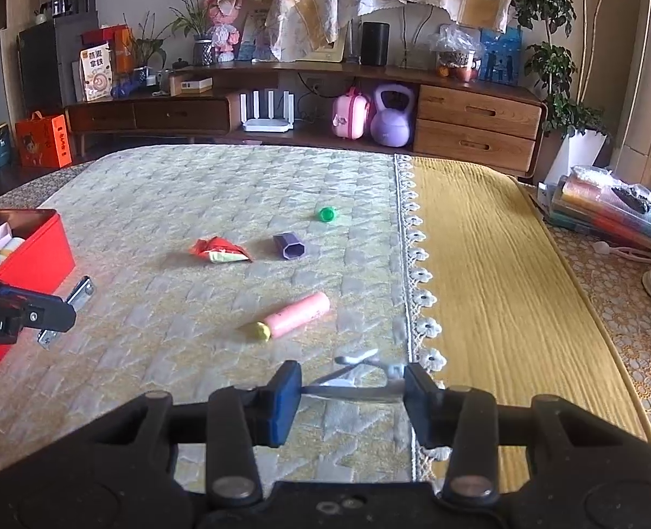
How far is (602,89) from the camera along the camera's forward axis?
52.26 inches

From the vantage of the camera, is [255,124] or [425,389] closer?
[425,389]

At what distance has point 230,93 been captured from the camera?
1726mm

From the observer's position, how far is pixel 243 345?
287mm

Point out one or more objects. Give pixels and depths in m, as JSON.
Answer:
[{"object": "wooden sideboard", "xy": [477, 123], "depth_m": 1.461}, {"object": "box", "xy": [37, 259], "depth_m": 0.306}, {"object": "yellow runner", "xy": [498, 286], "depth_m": 0.351}]

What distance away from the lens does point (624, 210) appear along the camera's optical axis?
16.10 inches

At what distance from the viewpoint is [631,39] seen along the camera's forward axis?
1152 millimetres

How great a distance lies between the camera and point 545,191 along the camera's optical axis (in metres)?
0.550

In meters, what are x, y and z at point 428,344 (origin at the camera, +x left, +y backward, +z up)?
(-0.076, -0.289, -0.059)

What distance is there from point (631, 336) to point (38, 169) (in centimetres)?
275.0

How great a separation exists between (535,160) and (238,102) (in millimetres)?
1343

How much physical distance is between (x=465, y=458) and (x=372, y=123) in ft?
5.575

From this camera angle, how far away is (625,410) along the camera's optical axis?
225mm

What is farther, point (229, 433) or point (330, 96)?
point (330, 96)

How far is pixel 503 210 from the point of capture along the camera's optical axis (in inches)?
19.08

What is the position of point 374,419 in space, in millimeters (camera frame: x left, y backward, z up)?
(-29, -235, -95)

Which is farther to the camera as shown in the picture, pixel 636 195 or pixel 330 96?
pixel 330 96

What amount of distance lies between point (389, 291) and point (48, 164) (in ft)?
8.123
